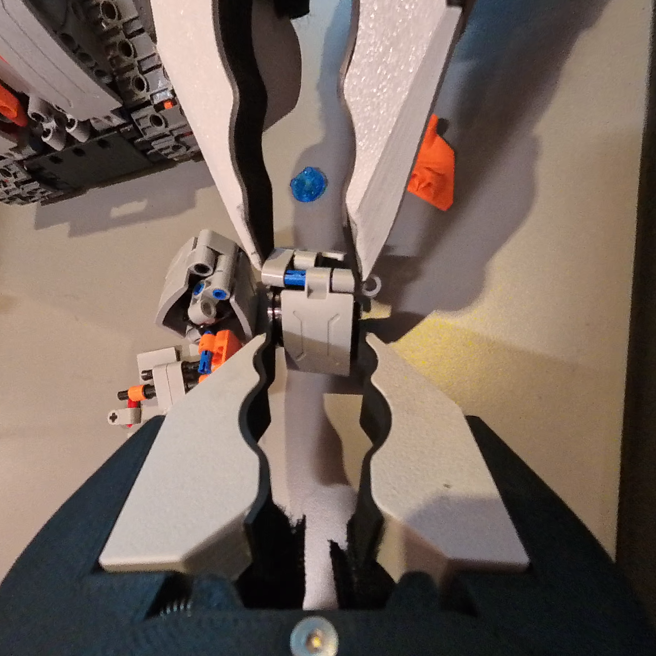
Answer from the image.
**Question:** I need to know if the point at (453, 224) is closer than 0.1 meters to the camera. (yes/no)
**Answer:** No.

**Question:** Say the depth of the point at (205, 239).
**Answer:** 0.145 meters.

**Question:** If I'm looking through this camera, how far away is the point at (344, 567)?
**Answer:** 0.141 meters.

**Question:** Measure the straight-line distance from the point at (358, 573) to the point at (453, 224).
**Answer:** 0.144 meters.

